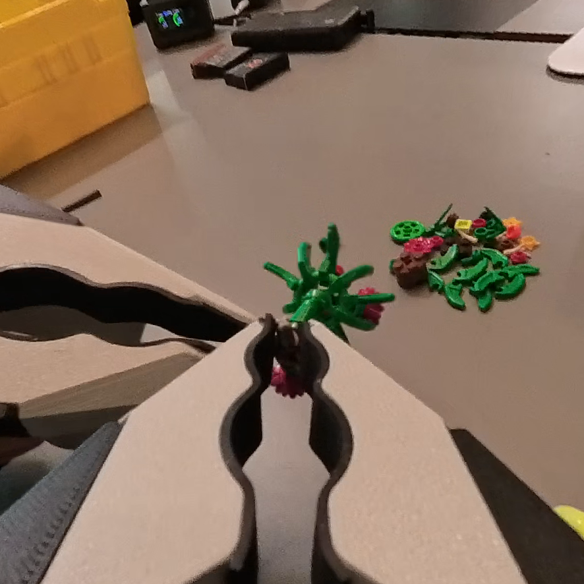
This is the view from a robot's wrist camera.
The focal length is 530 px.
farther of the spot at pixel (443, 76) and the spot at pixel (325, 401) = spot at pixel (443, 76)
farther of the spot at pixel (473, 351) and the spot at pixel (349, 215) = spot at pixel (349, 215)
farther of the spot at pixel (200, 294) and the spot at pixel (78, 17) = spot at pixel (78, 17)
the spot at pixel (232, 262) observed depth (centimeters) = 32.0
the spot at pixel (200, 294) to the spot at pixel (473, 351) dist (centimeters) = 13.4
point-to-point distance the spot at pixel (349, 215)–the spot at pixel (78, 17) (centimeters) = 31.5
spatial distance the spot at pixel (232, 262) to the spot at pixel (443, 76) (centimeters) = 26.9
